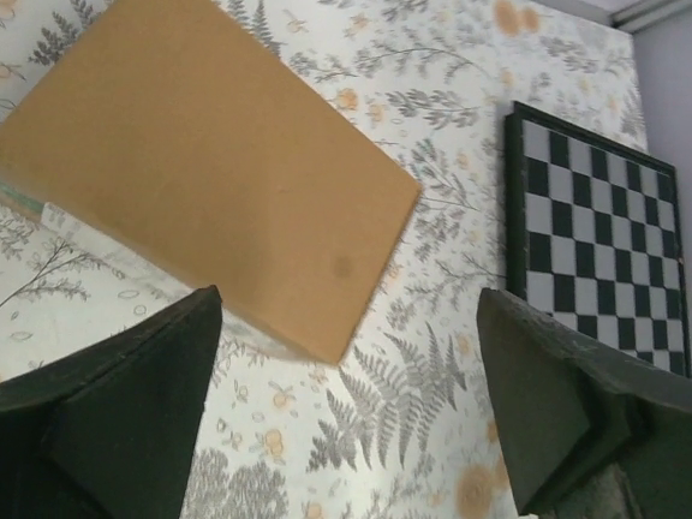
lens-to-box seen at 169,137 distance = 223 mm
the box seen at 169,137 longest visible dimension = 175 mm
